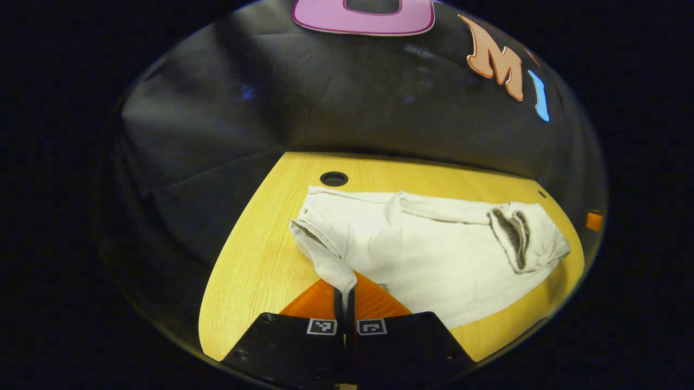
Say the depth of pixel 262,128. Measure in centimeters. Around 32.8 cm
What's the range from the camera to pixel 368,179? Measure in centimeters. Around 35.7 cm
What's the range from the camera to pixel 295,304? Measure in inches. Around 3.3 in
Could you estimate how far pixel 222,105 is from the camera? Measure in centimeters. Around 24.5 cm
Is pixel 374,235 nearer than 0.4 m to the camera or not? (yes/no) Yes
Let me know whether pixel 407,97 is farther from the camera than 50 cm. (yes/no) No
